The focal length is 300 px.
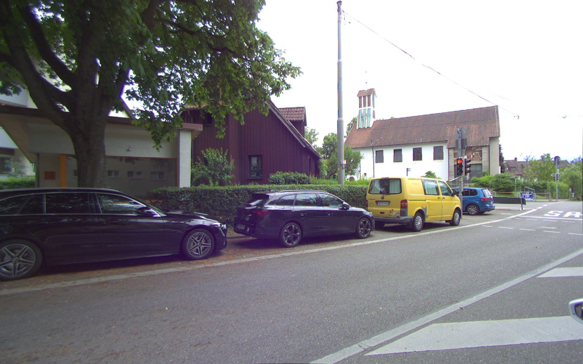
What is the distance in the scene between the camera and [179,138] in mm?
13517

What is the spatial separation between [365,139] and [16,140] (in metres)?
50.5

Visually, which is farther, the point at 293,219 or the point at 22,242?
the point at 293,219

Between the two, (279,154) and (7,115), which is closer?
(7,115)

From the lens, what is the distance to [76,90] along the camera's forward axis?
756 cm

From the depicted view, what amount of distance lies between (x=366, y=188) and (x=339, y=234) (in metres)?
2.90

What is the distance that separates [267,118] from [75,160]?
11.6m

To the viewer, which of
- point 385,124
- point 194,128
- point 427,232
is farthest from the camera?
point 385,124

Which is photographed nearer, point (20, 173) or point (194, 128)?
point (194, 128)

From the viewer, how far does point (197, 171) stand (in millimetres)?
15788

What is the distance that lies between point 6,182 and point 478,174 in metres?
48.1

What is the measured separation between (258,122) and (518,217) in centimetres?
1450

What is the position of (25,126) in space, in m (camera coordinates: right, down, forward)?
(-9.78, -2.05, 10.91)

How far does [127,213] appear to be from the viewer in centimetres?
560

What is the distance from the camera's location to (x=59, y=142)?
11.5 m

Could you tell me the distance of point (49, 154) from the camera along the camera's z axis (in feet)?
40.9

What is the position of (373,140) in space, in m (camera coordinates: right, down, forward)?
(14.66, -7.63, 54.86)

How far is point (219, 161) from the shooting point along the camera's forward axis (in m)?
15.3

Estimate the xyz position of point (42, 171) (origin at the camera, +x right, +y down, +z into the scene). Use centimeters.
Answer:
(-1044, -51, 1244)

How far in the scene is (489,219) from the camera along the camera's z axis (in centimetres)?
1390

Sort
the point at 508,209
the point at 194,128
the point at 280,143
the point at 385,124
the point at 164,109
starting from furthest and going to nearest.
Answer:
the point at 385,124
the point at 508,209
the point at 280,143
the point at 194,128
the point at 164,109

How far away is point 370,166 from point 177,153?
152 feet

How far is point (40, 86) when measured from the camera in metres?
7.19
